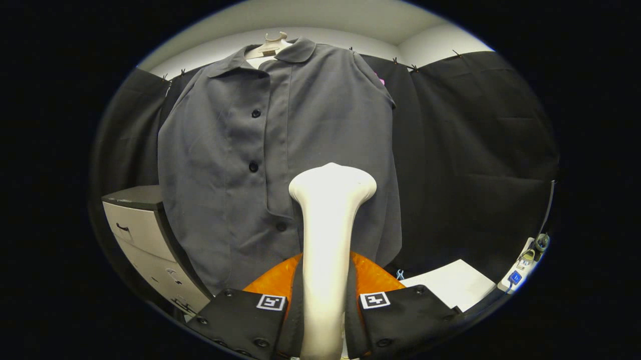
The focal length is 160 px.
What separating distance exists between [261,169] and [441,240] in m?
1.103

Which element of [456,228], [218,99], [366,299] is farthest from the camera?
[456,228]

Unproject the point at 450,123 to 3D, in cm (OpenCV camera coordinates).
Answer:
(77.9, -45.0, 71.7)

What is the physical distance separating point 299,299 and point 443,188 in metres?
1.028

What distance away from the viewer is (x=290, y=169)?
235mm

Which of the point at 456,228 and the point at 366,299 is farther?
the point at 456,228

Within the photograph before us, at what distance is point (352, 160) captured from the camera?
0.769ft

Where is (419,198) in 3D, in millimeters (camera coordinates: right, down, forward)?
(589, 84, 899)

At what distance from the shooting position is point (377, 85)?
8.48 inches

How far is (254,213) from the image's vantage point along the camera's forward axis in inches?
9.03

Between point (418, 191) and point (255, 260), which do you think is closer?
point (255, 260)

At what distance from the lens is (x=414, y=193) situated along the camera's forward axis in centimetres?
89.8

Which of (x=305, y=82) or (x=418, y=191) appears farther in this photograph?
(x=418, y=191)

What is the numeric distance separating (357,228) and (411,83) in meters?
1.252

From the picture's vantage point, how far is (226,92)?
211 millimetres

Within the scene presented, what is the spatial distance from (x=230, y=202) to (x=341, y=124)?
222 millimetres

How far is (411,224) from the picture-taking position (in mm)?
921

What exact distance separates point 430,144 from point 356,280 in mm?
1062

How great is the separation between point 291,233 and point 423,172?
0.945 metres

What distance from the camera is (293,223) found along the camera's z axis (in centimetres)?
23.4

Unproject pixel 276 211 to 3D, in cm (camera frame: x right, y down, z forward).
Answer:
(-7.1, 4.2, 23.2)

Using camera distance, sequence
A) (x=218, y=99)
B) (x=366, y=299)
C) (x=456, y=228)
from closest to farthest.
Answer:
(x=366, y=299), (x=218, y=99), (x=456, y=228)

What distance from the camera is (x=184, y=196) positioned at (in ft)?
0.687
